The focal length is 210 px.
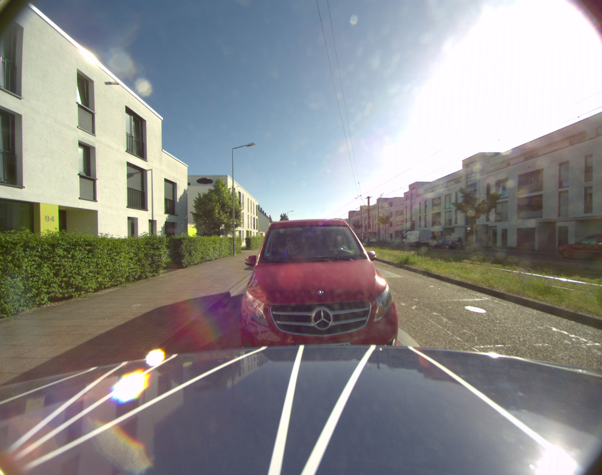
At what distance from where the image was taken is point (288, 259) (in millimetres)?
4252

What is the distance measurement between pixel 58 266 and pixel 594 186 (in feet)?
111

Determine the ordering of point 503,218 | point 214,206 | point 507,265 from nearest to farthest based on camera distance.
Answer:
point 507,265, point 214,206, point 503,218

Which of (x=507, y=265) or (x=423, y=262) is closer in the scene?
(x=423, y=262)

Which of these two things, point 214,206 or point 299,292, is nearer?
point 299,292

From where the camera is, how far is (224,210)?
55.6ft

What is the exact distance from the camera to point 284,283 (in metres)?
2.58

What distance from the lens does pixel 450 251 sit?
2206cm

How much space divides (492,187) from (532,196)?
5.17 meters

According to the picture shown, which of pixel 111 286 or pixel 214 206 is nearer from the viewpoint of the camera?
pixel 111 286

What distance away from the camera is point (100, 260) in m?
5.49

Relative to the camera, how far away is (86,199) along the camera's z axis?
8.83 m

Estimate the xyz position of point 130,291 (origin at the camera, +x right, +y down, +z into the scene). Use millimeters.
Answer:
(-4948, 1501, 6098)

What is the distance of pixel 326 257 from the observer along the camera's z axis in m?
4.04

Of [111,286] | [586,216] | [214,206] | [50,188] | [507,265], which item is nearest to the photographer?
[111,286]

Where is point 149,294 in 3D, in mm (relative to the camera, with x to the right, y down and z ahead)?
(-4219, 1521, 5839)

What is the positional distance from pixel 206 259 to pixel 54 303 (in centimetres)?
731

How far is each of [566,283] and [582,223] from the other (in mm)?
21520

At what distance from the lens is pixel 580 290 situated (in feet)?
20.5

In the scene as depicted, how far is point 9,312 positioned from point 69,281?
3.37 ft

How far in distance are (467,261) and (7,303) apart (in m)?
17.5

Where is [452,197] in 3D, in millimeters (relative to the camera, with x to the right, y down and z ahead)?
(25245, -7115, 35548)

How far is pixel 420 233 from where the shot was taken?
101 ft
